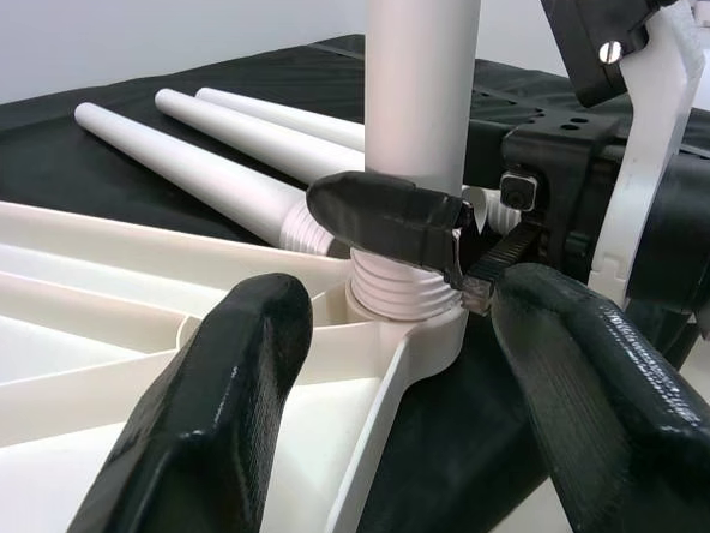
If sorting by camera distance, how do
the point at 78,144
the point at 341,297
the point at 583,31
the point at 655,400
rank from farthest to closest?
the point at 78,144, the point at 341,297, the point at 583,31, the point at 655,400

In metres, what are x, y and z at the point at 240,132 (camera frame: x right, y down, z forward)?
(-0.092, -0.108, 0.393)

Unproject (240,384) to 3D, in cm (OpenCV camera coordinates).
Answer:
(-1.5, 1.5, 6.3)

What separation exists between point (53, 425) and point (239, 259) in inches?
3.97

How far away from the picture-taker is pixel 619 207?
13.1cm

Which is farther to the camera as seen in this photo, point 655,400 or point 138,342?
point 138,342

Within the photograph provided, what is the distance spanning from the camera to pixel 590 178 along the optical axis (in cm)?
14.1

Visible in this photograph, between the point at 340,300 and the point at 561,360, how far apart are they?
13.9 cm

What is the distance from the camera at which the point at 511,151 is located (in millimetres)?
159

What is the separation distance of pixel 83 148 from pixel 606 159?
1.442 feet

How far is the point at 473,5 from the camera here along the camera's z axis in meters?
0.134

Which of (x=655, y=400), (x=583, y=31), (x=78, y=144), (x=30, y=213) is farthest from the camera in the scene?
(x=78, y=144)

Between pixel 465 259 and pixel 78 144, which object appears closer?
pixel 465 259

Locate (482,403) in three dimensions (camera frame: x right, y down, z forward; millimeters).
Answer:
(53, 56, 200)

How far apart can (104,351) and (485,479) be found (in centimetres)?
16.8

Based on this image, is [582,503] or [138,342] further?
[138,342]

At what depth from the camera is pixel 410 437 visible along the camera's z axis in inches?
7.44

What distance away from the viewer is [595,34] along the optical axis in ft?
0.401

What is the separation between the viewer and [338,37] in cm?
84.8

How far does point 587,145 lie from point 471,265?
0.048m

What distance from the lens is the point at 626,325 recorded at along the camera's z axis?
69 millimetres

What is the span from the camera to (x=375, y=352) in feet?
0.632

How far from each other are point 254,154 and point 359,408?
0.257 meters
